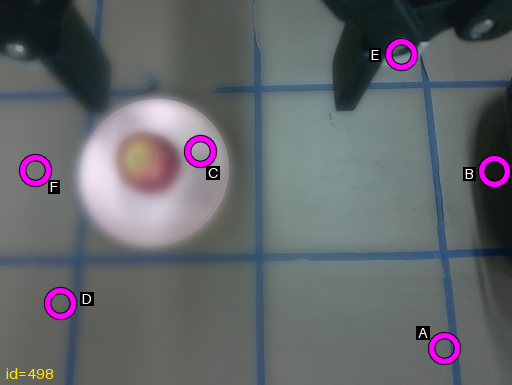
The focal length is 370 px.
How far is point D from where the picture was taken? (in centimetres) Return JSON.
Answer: {"estimate_cm": 48.4}
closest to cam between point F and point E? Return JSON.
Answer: {"estimate": "point E"}
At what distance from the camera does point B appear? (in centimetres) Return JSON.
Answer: {"estimate_cm": 49.9}
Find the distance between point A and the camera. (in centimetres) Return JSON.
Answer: {"estimate_cm": 46.1}
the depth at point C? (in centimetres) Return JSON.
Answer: {"estimate_cm": 50.8}
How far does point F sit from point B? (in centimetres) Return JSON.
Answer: {"estimate_cm": 62.4}
